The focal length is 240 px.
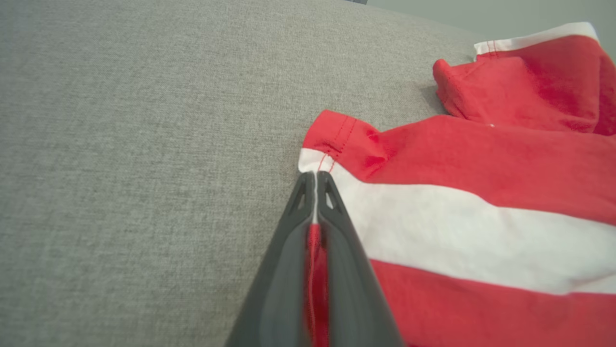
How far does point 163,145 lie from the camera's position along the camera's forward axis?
0.365 feet

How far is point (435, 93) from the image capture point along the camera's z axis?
178 millimetres

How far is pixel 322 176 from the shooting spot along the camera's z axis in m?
0.094

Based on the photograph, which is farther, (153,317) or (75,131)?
(75,131)

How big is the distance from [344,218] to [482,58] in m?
0.242

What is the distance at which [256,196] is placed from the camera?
0.349 ft

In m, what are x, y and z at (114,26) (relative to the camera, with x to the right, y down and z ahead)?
(-0.137, -0.097, 0.158)

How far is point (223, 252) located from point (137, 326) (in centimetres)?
3.5

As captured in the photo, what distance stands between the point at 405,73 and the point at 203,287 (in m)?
0.195

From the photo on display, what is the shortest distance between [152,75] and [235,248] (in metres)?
0.114

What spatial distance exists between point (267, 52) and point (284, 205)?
0.119 meters

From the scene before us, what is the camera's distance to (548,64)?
175mm

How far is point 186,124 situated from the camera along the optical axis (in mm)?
120

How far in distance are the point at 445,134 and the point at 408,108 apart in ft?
0.184

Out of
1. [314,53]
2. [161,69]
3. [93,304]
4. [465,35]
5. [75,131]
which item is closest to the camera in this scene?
[93,304]

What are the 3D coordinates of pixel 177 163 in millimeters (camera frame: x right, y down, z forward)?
(-61, 0, 108)

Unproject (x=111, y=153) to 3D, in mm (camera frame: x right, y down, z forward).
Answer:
(-90, -4, 104)

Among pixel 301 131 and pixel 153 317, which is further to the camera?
pixel 301 131

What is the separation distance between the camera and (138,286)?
3.18 inches

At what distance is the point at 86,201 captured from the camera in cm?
9.1

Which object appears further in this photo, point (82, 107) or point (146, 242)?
point (82, 107)

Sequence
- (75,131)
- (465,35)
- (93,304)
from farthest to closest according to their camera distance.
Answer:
(465,35)
(75,131)
(93,304)

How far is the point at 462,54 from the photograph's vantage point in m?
0.234
